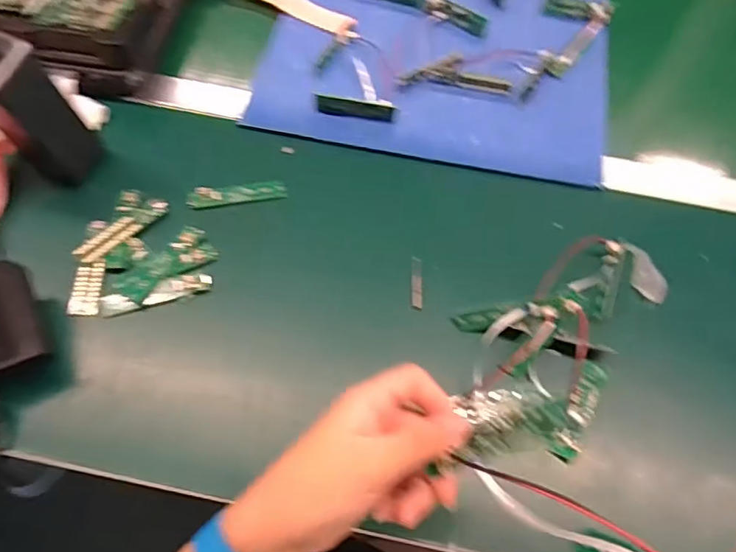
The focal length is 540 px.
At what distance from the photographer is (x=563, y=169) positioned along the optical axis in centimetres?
52.2

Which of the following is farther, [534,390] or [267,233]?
[267,233]

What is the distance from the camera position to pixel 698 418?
433mm

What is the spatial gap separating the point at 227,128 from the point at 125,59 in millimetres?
119

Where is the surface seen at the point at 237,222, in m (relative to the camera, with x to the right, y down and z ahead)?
(-0.117, -0.047, 0.481)

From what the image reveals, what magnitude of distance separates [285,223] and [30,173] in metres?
0.248

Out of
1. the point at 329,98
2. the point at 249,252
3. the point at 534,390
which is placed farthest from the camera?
the point at 329,98

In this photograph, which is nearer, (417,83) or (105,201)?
(105,201)

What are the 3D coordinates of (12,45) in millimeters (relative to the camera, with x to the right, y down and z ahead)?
(-255, -166, 386)

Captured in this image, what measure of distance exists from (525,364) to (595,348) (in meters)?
0.057

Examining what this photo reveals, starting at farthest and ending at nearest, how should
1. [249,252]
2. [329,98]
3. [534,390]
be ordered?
[329,98] > [249,252] > [534,390]

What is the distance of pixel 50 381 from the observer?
16.23 inches

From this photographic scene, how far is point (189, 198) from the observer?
491 mm

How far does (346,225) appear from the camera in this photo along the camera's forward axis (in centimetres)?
49.8

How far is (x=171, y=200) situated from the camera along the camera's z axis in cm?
48.8

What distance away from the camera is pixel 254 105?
0.553 m

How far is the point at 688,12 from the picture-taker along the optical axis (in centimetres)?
91.9

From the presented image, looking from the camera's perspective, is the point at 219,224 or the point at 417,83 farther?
the point at 417,83

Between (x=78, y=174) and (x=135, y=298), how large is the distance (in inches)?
5.83

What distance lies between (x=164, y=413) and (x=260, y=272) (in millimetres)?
139

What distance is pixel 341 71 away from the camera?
57.0 cm

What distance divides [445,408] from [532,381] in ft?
0.561

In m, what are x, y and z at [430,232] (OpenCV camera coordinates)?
(0.057, -0.040, 0.503)
